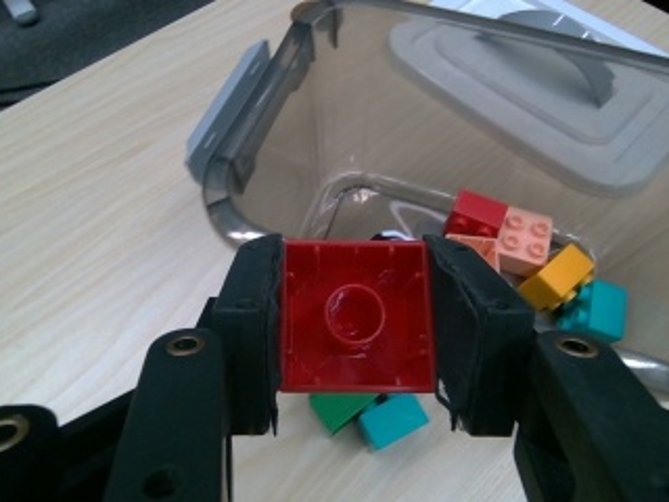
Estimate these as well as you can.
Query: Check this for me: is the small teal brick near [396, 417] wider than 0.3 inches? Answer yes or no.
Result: yes
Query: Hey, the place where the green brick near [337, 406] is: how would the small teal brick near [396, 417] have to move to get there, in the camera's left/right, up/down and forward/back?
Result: left 1.2 inches, up 0.2 inches and forward 0.1 inches
